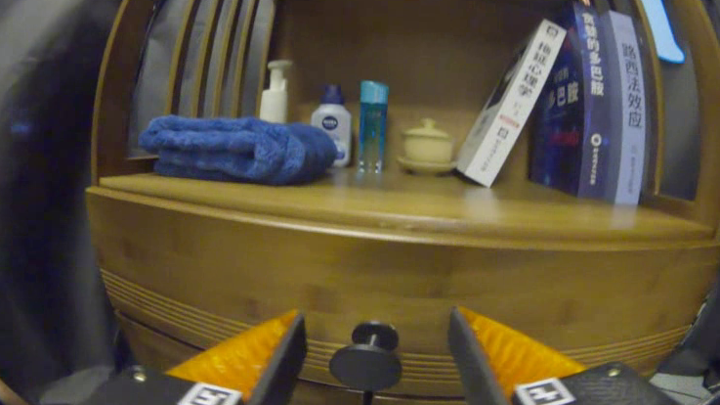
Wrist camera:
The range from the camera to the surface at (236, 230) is 17.8cm.
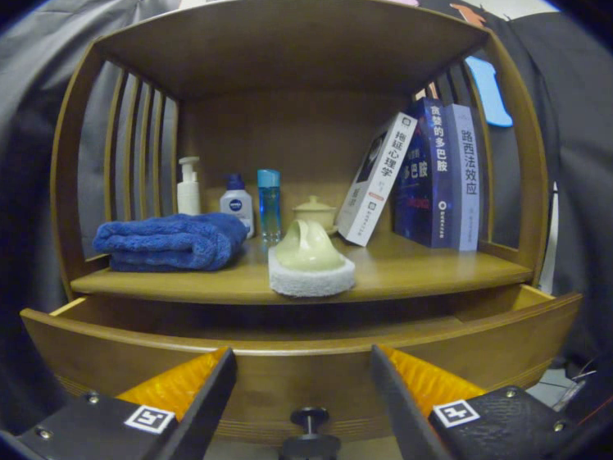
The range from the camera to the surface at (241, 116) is 53.6cm.
